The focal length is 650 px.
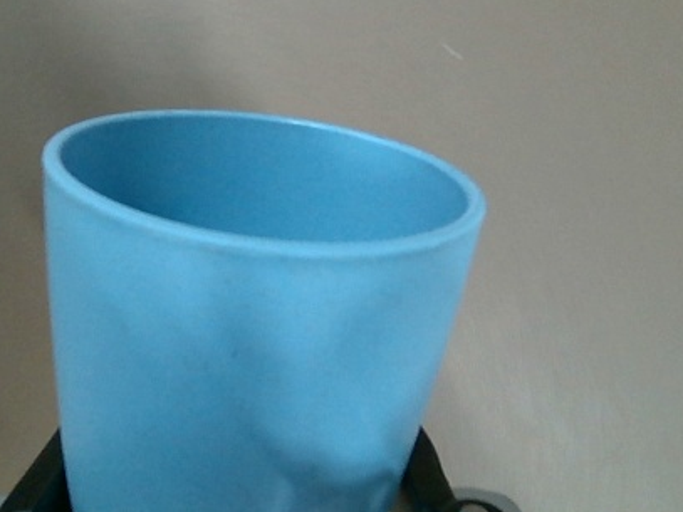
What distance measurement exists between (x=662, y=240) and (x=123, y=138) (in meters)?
0.257

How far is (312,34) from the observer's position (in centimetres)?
29.2

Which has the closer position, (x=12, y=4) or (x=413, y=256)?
(x=413, y=256)

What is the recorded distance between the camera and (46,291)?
11.50 inches

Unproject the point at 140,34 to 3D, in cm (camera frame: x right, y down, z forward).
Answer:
(-9.3, -10.3, 28.8)

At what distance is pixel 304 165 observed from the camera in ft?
0.512

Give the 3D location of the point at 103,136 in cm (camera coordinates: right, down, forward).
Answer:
(-4.9, -2.4, 12.8)

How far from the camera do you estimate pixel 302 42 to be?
0.291 metres

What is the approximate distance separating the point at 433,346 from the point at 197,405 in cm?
4.6

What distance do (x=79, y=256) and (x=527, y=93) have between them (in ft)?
0.814

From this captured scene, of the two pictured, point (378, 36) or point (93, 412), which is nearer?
point (93, 412)

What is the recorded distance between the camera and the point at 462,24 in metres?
0.296

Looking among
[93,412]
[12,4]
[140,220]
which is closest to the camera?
[140,220]

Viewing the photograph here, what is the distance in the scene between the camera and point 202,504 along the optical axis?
11.4cm

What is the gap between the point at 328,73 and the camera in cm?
29.3

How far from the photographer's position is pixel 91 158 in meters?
0.125

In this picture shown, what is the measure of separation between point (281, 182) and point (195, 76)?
0.512ft

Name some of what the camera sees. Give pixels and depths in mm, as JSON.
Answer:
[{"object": "cup", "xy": [255, 360], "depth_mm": 100}]
